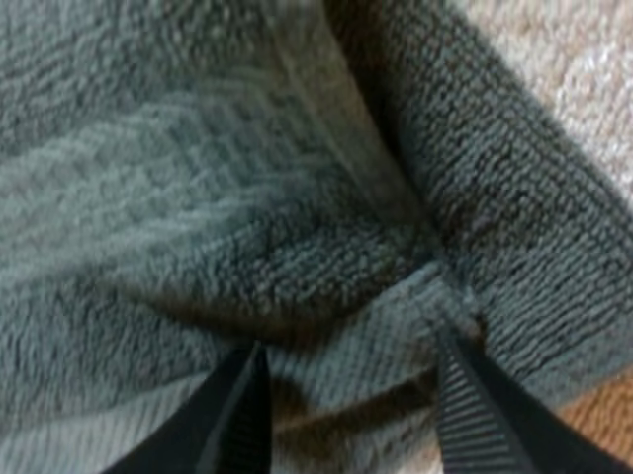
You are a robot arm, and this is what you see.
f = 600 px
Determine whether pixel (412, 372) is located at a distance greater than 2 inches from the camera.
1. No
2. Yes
2
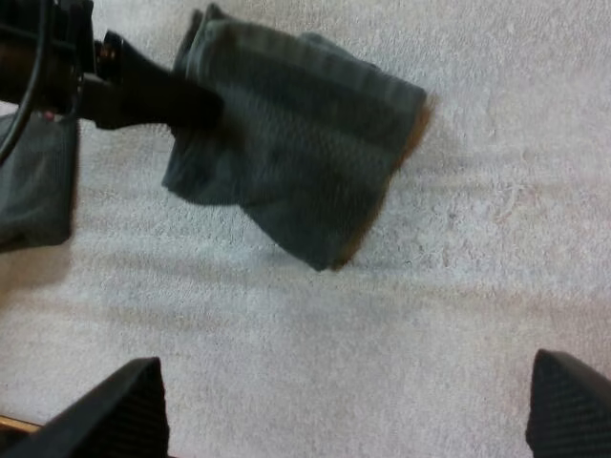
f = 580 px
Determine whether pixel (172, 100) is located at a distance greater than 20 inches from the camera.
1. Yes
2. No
2
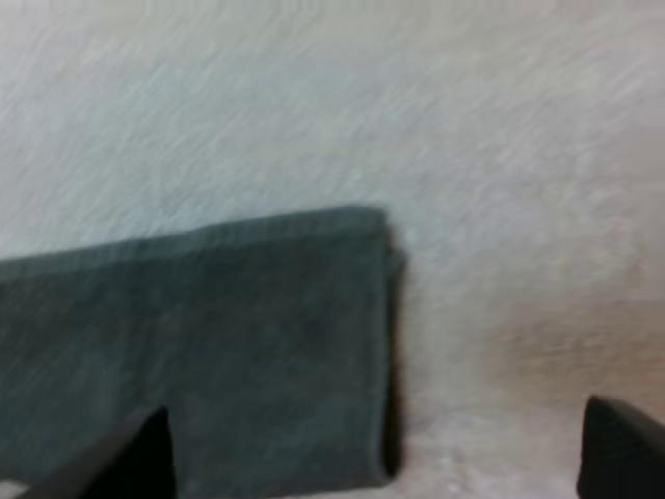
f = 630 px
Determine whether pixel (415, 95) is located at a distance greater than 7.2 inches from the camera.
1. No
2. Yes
2
